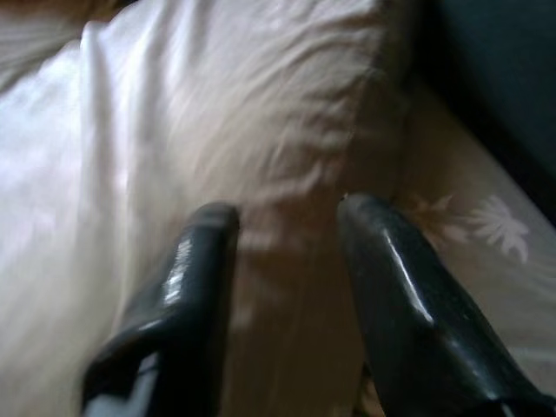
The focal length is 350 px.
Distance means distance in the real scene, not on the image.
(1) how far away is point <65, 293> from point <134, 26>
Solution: The straight-line distance between point <134, 26> and point <65, 293> is 32.5 centimeters.
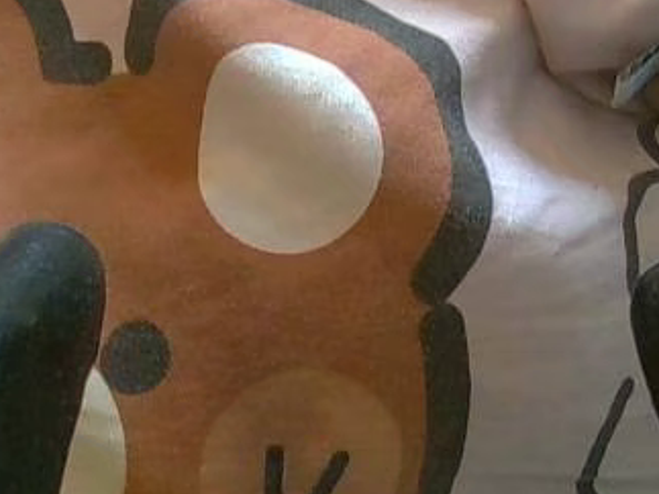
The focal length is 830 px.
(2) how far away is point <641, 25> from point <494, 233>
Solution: The straight-line distance between point <494, 233> and point <641, 25> is 5.6 centimeters.
